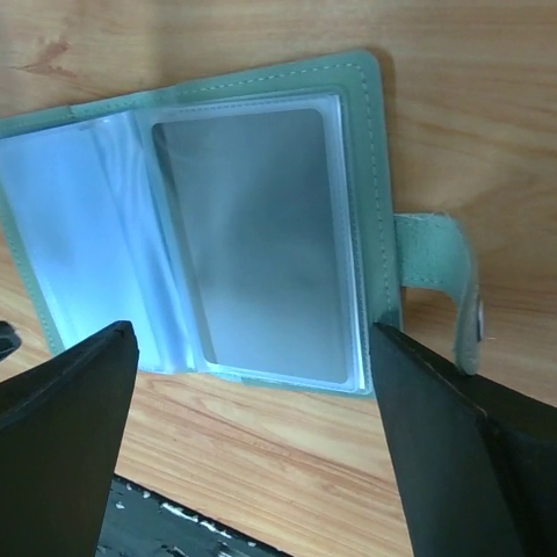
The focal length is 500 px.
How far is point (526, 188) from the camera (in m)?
0.12
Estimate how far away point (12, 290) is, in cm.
23.3
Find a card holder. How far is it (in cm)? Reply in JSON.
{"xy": [193, 203], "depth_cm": 15.4}
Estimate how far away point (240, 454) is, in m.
0.21
